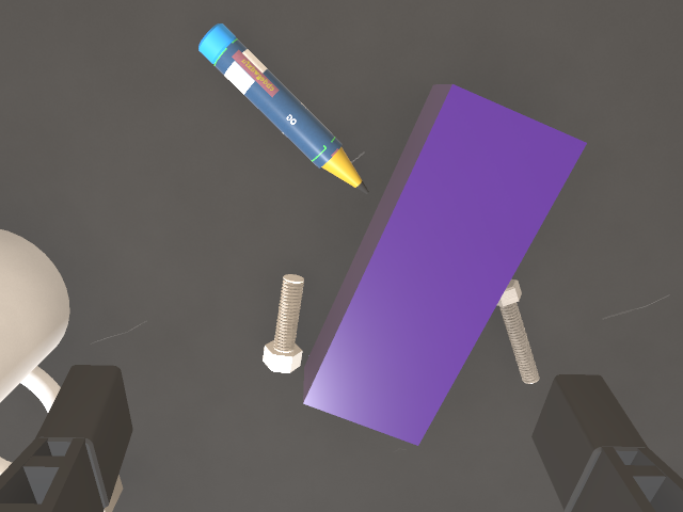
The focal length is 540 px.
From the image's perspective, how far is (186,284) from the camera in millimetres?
249

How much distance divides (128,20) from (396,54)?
110 mm

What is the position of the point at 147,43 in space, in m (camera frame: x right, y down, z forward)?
(-0.080, -0.087, 0.217)

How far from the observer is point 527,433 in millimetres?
281

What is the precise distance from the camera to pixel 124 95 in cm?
22.3

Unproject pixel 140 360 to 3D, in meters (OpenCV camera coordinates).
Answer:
(-0.099, 0.051, 0.259)

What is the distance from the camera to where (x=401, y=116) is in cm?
23.1

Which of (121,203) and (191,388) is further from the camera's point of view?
(191,388)

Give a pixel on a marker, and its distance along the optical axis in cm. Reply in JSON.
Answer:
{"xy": [278, 104], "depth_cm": 21.4}

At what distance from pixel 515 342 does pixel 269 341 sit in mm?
115

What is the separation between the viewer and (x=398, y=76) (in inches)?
8.92

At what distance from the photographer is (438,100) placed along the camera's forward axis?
20.9 cm

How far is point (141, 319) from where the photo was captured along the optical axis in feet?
0.830

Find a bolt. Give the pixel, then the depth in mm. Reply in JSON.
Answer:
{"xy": [286, 326], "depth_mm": 244}

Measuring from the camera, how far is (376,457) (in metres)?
0.281

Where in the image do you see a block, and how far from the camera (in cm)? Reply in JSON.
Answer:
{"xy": [435, 260], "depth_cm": 21.7}

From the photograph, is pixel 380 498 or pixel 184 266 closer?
pixel 184 266

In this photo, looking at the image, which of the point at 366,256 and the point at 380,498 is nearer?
the point at 366,256

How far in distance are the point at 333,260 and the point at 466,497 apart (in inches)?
5.90

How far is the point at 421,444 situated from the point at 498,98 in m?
0.171
